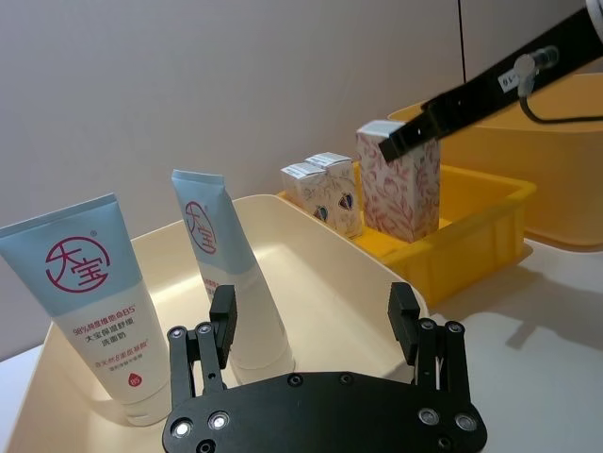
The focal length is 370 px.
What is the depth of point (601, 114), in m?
0.45
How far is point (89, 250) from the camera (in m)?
0.25
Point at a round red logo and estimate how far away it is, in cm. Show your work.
Location: (78, 261)
Opposite edges: (77, 237), (77, 292)
Apparent size = 292 - 237 = 55 px
Real size ≈ 3.7 cm
Distance from the camera = focal length · real size / apparent size = 370 · 3.7 / 55 = 24.9 cm
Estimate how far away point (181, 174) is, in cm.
25.4
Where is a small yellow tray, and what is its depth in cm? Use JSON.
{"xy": [478, 238], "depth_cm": 31.7}
